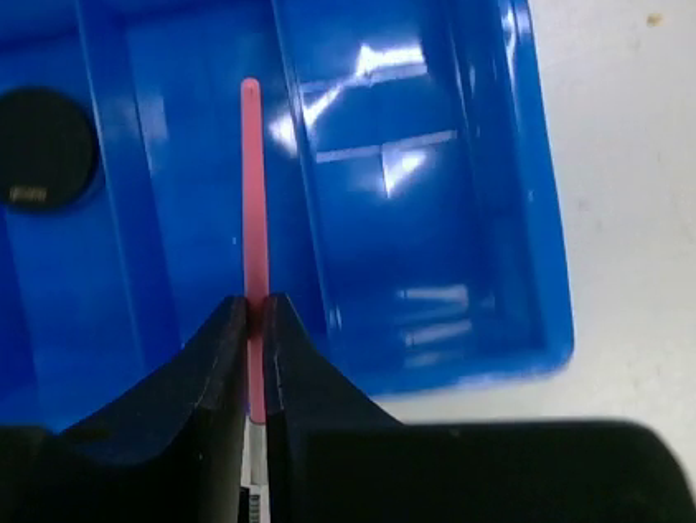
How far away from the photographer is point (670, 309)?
1.098ft

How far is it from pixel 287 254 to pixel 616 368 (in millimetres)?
171

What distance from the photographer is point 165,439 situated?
0.069m

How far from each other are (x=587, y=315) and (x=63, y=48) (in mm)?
294

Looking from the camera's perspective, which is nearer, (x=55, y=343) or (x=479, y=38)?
(x=479, y=38)

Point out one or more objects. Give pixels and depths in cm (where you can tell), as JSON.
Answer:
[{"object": "blue tray", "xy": [523, 152], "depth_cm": 25.1}, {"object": "thin pink pencil", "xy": [251, 202]}]

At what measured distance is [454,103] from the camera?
319mm

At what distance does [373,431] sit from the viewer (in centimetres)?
3.4

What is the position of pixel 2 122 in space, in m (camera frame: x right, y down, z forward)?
(-0.163, -0.065, 0.288)

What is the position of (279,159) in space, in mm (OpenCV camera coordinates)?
(-34, -51, 320)

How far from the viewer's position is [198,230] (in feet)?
1.063

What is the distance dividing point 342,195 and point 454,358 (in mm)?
102

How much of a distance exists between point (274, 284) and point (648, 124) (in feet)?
0.647

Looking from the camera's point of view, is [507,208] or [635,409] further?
[635,409]

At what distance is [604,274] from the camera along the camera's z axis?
332 mm

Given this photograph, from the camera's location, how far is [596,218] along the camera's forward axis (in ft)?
1.079

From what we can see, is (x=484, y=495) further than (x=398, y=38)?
No

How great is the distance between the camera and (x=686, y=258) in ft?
1.088
